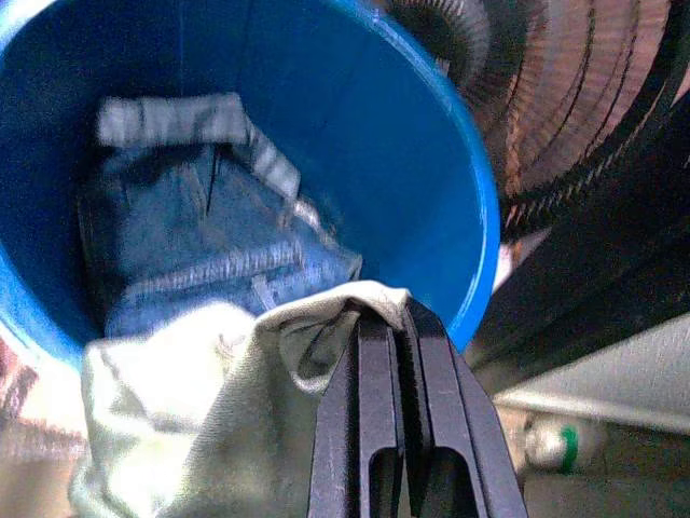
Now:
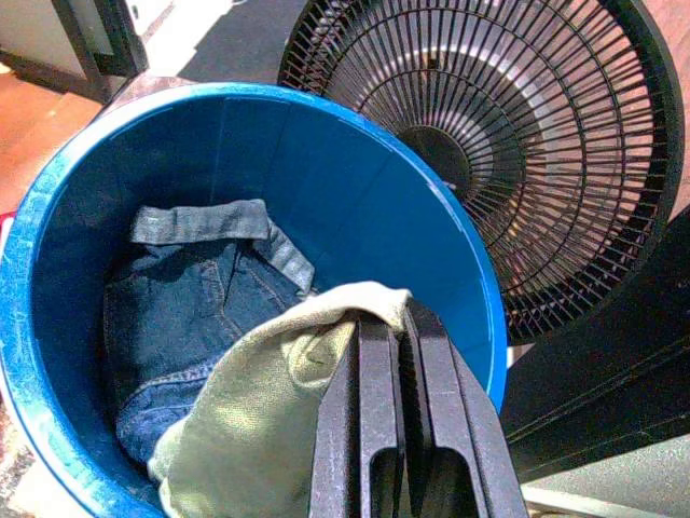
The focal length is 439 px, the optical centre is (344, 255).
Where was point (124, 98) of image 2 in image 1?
hidden
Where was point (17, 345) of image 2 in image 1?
out of view
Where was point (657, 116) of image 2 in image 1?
out of view
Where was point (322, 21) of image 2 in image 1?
out of view
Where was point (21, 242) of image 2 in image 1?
out of view
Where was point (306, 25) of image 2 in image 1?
out of view
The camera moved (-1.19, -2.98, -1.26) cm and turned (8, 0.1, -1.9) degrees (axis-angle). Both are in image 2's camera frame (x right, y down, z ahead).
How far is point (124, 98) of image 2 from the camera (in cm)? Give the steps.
Same point in image 1: hidden, so can't triangulate
Depth by eye ≈ 104.5 cm
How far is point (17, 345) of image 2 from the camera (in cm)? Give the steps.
Same point in image 1: out of view, so can't triangulate
Depth by eye ≈ 19.3 cm
